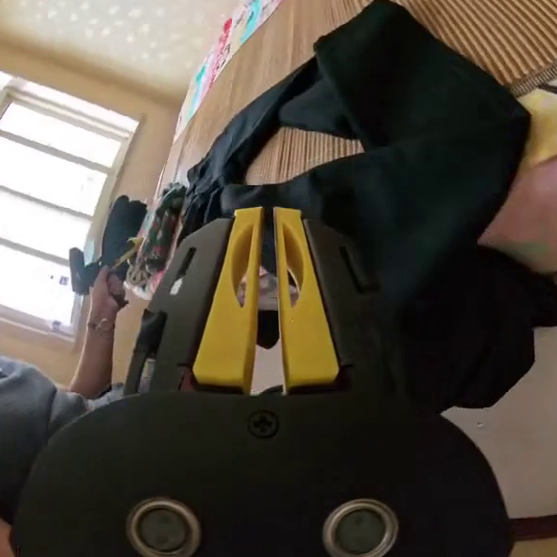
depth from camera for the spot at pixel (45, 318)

The camera is separated from the spot at pixel (45, 318) by 169 cm.

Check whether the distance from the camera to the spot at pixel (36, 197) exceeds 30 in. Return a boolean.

True

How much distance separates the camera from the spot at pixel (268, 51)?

From the viewpoint of this photo, the spot at pixel (268, 51) is 59 cm away.

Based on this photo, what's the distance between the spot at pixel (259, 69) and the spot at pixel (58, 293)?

The segment joining the spot at pixel (259, 69) and the spot at pixel (58, 293) has a length of 220 cm.

